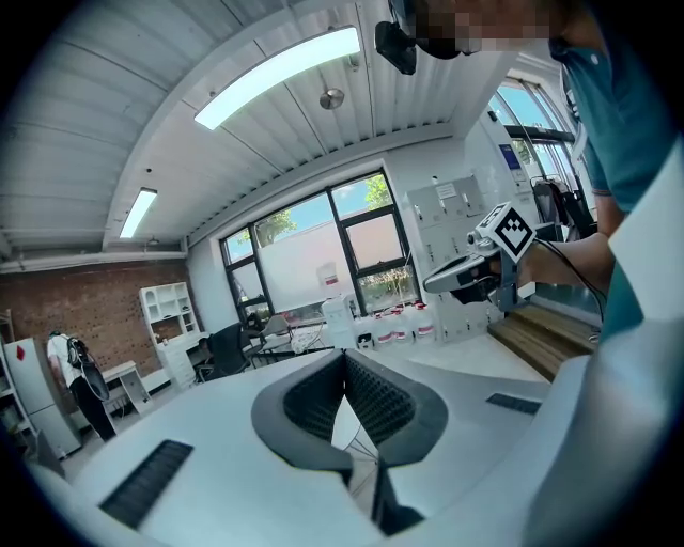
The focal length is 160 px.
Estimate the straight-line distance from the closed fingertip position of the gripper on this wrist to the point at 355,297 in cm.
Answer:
282.4

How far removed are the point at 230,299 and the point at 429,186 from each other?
4484 millimetres

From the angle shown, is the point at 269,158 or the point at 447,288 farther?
the point at 269,158

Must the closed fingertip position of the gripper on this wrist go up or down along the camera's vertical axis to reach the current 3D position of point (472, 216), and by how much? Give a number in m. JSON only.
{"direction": "up", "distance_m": 0.723}

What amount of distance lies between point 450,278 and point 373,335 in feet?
7.697

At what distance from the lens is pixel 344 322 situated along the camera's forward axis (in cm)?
221.6

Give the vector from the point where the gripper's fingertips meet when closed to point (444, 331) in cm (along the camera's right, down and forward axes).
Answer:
(129.9, 73.8, 168.9)

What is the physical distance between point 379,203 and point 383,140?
1.056 meters

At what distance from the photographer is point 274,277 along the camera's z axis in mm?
3259

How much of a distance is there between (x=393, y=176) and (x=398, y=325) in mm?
2282

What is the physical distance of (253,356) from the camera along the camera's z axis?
2991 mm

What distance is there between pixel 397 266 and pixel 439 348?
1451 mm

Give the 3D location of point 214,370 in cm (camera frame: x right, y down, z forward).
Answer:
(-149.2, 117.0, 141.1)

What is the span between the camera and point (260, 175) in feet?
7.559

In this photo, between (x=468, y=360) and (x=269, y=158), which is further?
(x=269, y=158)

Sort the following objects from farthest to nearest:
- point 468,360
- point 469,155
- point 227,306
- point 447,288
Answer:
point 227,306 > point 469,155 > point 468,360 > point 447,288

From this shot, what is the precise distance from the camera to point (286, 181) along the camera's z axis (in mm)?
2501

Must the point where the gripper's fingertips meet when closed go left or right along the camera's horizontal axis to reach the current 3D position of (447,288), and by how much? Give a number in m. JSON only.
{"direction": "right", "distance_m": 0.158}

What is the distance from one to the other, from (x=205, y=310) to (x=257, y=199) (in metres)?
3.114

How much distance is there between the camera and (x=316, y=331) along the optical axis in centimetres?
237.8

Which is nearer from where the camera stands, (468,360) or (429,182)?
(468,360)

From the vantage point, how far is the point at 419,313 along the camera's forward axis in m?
2.097

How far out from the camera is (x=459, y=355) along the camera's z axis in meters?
1.530

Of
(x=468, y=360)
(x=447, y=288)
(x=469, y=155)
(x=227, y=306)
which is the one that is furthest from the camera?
(x=227, y=306)

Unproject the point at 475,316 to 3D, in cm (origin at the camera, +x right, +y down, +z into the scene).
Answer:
(170.9, 60.0, 169.1)

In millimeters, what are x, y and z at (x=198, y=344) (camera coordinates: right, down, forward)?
(-3199, 1657, 2693)

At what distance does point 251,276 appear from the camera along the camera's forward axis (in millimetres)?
3390
